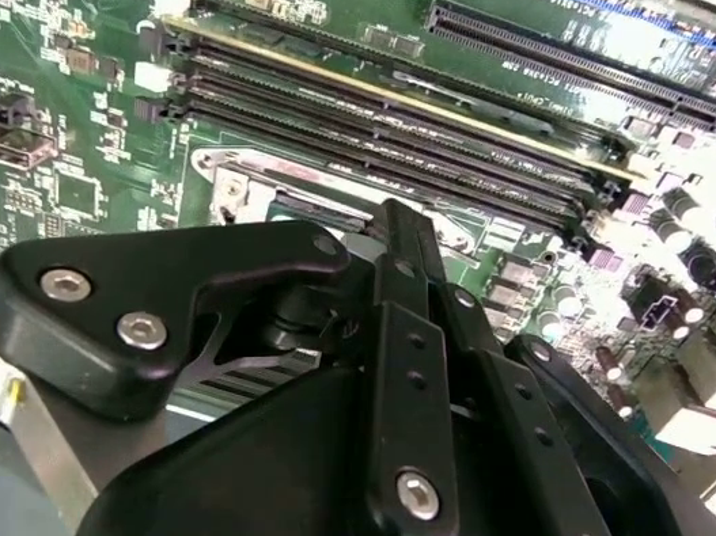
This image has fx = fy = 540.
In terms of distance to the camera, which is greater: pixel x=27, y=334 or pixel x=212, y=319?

pixel x=212, y=319

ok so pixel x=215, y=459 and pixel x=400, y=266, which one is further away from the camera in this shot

pixel x=400, y=266

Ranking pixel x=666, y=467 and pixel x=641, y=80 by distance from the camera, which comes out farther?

pixel x=641, y=80

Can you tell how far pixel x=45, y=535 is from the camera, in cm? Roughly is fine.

19

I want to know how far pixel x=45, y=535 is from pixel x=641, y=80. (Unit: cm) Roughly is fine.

24

